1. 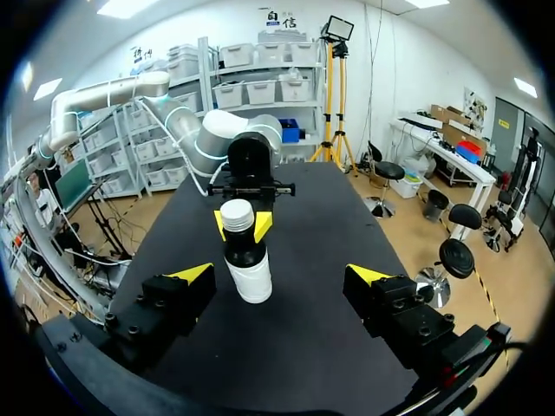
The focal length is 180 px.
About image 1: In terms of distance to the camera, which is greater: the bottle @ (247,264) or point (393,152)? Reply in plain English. Point (393,152) lies farther out.
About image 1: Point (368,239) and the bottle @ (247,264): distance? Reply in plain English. Around 32.4 cm, point to point.
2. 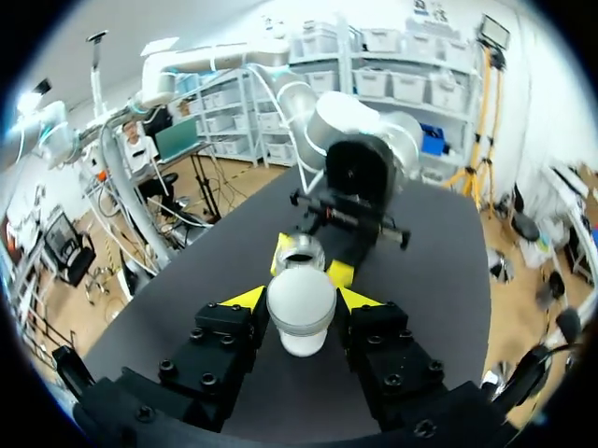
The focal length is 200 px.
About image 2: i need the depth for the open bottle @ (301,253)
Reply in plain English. 14.9 cm, roughly.
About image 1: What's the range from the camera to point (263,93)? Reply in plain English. Approximately 148.7 cm.
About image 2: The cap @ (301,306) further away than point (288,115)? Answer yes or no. No
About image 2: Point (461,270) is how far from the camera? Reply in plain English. That's 30.7 cm.
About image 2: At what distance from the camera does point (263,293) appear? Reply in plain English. It's 10.7 cm away.
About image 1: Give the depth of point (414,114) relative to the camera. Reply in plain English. 151.4 cm, roughly.
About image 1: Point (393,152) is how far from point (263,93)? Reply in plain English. Somewhere around 201.5 cm.
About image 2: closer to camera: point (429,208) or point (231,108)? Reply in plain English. Point (429,208) sits closer.
